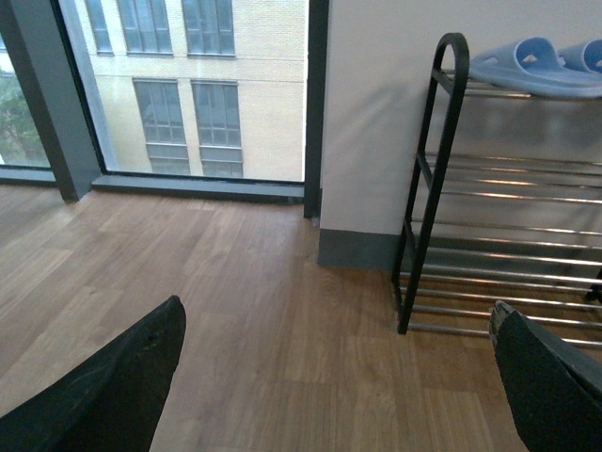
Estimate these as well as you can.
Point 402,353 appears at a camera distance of 81.2 centimeters.
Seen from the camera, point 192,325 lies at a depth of 88.4 centimeters.
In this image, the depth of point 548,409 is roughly 7.6 centimeters.
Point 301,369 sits 77.9 centimeters from the camera.
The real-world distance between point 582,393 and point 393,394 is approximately 73.4 centimeters.
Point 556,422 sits 7.4 centimeters from the camera.
